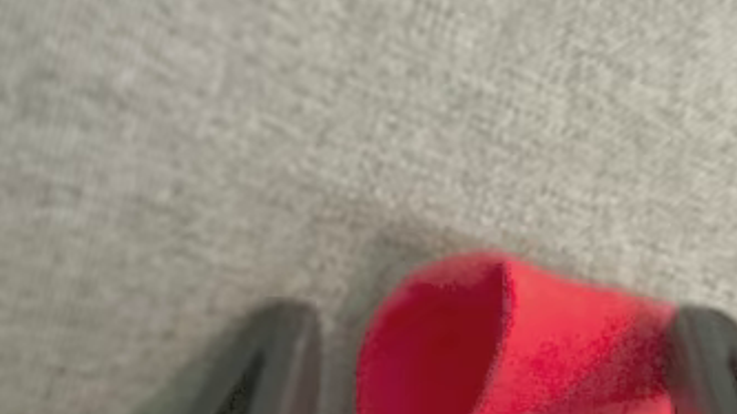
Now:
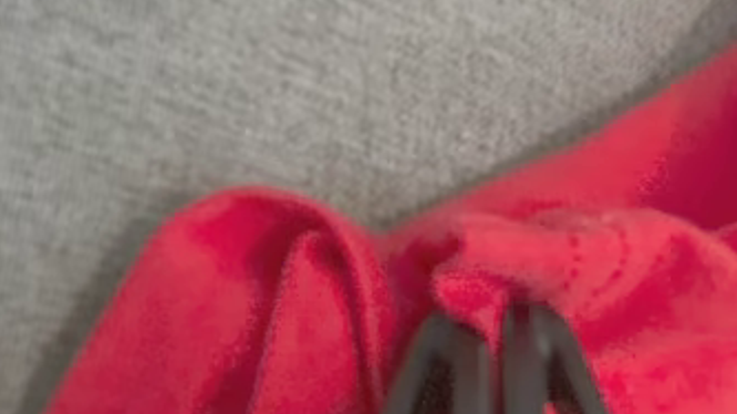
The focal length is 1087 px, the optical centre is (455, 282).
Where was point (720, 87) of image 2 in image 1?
out of view
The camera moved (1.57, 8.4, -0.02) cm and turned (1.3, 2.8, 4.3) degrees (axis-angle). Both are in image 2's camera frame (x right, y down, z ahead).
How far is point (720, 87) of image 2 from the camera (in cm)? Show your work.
In image 1: out of view, so can't triangulate
Estimated depth ≈ 15.6 cm
